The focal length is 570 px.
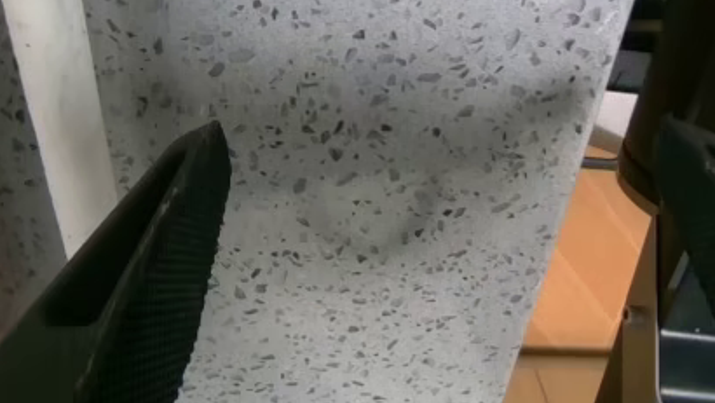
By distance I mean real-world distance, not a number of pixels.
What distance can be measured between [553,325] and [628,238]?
28.5cm

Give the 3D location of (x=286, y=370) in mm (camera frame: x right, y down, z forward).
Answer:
(-24, 58, 199)

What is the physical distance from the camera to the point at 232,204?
0.531 ft

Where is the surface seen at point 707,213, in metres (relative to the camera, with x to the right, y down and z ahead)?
(0.064, 0.002, 0.098)

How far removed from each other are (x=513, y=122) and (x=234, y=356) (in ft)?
0.39

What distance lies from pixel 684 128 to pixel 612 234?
119.0cm

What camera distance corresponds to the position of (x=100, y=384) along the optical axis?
7.1 centimetres

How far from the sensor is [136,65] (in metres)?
0.14

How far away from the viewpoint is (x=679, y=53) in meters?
0.28

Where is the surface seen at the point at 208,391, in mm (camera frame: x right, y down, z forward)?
(-51, 65, 203)

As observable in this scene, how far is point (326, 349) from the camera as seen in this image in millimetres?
194

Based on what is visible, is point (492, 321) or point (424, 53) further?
point (492, 321)

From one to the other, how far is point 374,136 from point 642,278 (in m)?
0.20

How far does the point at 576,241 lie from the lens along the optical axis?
120.6cm

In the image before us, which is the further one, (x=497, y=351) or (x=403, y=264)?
(x=497, y=351)

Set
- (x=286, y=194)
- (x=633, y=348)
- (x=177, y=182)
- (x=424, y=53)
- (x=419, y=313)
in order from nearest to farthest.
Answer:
(x=177, y=182) → (x=424, y=53) → (x=286, y=194) → (x=419, y=313) → (x=633, y=348)

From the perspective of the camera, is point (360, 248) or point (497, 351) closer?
point (360, 248)

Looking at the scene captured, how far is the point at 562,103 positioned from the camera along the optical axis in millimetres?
146

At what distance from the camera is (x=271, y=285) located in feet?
0.58

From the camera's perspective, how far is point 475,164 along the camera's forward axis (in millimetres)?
156

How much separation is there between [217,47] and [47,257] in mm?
84

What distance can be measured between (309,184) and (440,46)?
5.2cm

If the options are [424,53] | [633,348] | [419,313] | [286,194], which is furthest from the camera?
[633,348]
